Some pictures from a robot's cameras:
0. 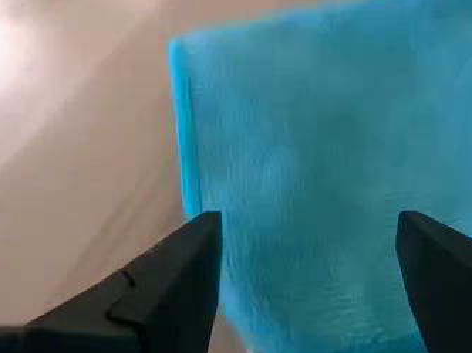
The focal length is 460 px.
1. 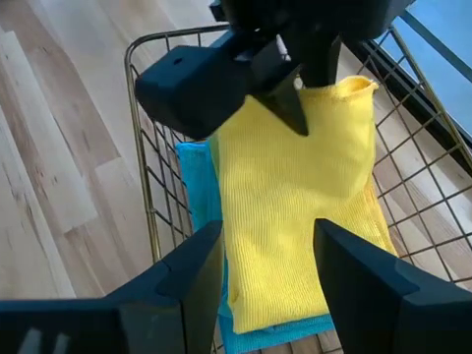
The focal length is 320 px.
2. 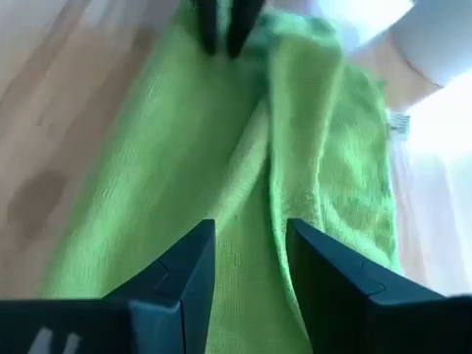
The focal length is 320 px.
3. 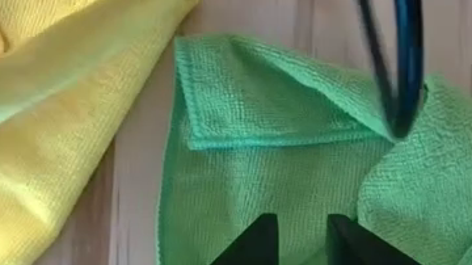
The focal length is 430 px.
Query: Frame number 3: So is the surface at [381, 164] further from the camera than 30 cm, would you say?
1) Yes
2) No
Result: 2)
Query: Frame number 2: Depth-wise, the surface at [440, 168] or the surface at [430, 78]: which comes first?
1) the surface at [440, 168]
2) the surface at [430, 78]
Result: 1)
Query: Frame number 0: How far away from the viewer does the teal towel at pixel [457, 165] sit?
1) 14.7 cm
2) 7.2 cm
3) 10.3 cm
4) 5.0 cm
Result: 1)
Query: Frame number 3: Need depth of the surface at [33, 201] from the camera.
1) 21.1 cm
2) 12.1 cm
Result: 1)
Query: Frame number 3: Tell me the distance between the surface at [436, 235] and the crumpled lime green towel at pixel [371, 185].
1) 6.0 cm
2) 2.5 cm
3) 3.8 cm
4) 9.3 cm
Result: 3)
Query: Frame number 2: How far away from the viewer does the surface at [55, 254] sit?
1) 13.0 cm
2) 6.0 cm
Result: 1)
